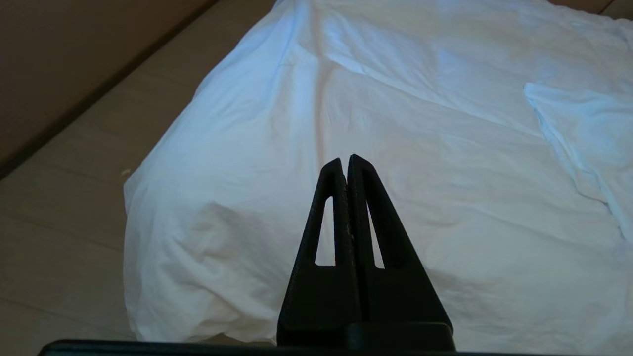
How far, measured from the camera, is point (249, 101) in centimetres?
50.4

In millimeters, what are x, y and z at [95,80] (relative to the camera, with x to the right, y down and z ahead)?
(-828, -379, 1173)

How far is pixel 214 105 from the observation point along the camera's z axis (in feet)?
1.712

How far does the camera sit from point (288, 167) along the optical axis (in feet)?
1.445

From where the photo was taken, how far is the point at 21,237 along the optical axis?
0.869 metres

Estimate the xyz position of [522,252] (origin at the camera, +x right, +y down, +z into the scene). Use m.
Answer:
(0.286, 0.097, 0.454)

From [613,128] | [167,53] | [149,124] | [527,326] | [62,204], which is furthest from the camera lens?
[167,53]

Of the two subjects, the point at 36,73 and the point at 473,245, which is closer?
the point at 473,245

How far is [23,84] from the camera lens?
92.5 cm

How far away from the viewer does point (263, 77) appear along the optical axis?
0.535m

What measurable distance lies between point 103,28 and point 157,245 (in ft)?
3.558

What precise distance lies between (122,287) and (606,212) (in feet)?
3.536

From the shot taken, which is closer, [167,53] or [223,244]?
[223,244]

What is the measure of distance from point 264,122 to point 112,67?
1.103 metres

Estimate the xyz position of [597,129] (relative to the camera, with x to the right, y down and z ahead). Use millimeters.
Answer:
(595, -117, 692)

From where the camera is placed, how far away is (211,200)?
1.403 feet

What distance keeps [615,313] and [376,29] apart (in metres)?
0.720

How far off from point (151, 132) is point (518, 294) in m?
1.181

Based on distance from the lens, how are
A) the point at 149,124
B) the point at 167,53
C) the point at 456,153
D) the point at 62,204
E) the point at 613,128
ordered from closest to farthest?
the point at 456,153 → the point at 613,128 → the point at 62,204 → the point at 149,124 → the point at 167,53

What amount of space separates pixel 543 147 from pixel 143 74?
1403mm

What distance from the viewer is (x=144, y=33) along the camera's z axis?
4.418 feet

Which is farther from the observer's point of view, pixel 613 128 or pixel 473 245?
pixel 613 128

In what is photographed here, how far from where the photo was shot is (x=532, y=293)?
0.429 m
